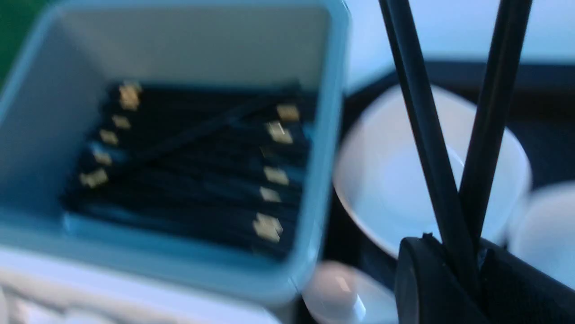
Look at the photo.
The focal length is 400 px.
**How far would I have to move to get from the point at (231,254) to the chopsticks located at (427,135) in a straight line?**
Straight line: 257 mm.

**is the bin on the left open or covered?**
open, no lid on

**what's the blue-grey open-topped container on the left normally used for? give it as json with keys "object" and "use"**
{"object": "blue-grey bin", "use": "holding and storing items"}

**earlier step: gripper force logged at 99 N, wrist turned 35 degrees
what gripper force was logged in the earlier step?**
99 N

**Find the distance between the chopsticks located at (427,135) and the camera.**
About 102 mm.

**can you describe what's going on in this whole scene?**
a blue-grey bin on the left holds some black items with pale cream-coloured bits along their edges. on the right there are round white dishes on a dark surface, with a smaller white item near the bottom. two long thin black sticks cross in front of everything, next to a black gripper in the lower right corner.

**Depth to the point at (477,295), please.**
Its depth is about 97 mm.

